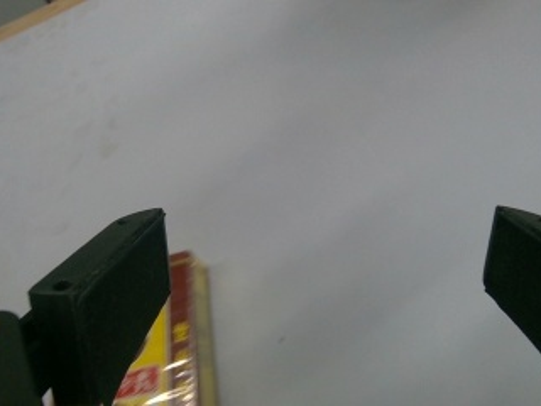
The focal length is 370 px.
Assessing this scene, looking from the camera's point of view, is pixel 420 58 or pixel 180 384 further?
pixel 420 58

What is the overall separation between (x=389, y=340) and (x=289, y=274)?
5.3 cm

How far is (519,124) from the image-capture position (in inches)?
7.42

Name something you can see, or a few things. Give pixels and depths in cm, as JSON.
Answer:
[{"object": "flat yellow-and-red packet", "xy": [180, 337], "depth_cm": 15.3}]

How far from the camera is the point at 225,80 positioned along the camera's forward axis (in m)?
0.247

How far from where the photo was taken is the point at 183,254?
17.0cm

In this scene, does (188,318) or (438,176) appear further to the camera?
(438,176)

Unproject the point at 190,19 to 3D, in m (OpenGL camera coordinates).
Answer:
(-0.062, 0.142, -0.286)

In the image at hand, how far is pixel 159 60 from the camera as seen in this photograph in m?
0.270

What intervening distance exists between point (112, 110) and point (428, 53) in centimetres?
21.1

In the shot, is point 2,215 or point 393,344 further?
point 2,215

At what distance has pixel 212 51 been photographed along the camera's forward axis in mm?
264

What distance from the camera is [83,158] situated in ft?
0.789

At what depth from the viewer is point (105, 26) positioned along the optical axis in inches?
11.96

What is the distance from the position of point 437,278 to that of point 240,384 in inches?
3.90

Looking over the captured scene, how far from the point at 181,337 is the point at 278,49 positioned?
192 millimetres

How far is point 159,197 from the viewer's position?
0.214 metres

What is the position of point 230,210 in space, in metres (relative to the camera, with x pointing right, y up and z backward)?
(-0.021, -0.004, -0.201)
